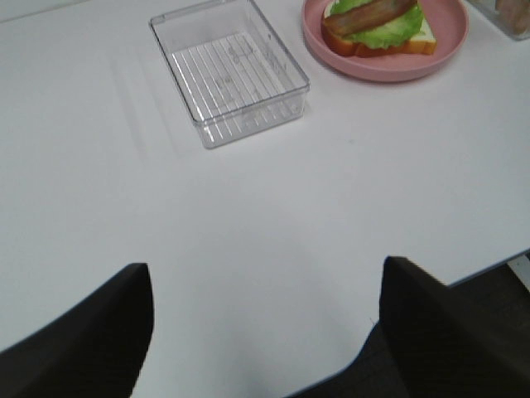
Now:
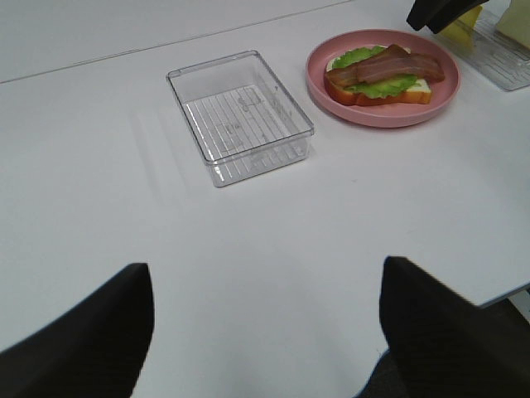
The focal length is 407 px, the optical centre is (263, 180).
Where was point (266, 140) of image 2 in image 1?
[259, 96]
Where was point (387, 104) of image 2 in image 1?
[388, 55]
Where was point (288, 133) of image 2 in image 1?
[282, 88]
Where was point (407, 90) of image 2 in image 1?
[411, 40]
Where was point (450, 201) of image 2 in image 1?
[451, 163]
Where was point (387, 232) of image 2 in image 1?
[384, 196]
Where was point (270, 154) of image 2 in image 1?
[263, 112]
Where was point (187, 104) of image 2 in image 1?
[173, 55]
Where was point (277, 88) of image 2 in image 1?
[270, 36]
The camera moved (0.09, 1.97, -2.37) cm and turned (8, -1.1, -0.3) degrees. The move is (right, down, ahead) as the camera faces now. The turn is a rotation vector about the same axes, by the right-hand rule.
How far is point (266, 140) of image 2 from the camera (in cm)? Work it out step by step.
Match in image 1: (259, 96)
Lens distortion: small
Corrected for the turn = (259, 96) rotated by (-8, 1.1, 0.3) degrees = (267, 154)
Disparity in y = 154 - 140 = 14 px
Pixels from centre = 154 - 180 = -26 px
Depth = (focal length × move down - pixels from centre × move ahead) / disparity = (407 × 1.97 - (-26) × (-2.37)) / 14 = (801.79 - 61.62) / 14 = 740.17 / 14 = 52.9 cm
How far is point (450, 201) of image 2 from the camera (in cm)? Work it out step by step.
Match in image 1: (451, 163)
Lens distortion: small
Corrected for the turn = (451, 163) rotated by (-8, 1.1, 0.3) degrees = (461, 221)
Disparity in y = 221 - 201 = 20 px
Pixels from centre = 221 - 180 = 41 px
Depth = (focal length × move down - pixels from centre × move ahead) / disparity = (407 × 1.97 - 41 × (-2.37)) / 20 = (801.79 - (-97.17)) / 20 = 898.96 / 20 = 44.9 cm
